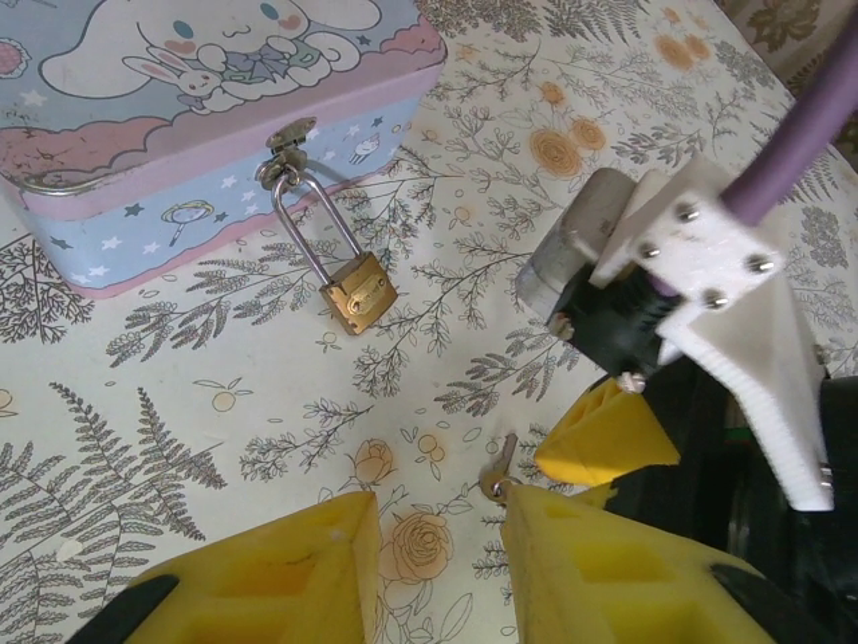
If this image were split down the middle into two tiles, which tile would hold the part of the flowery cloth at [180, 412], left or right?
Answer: left
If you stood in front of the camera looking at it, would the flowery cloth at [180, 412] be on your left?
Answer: no
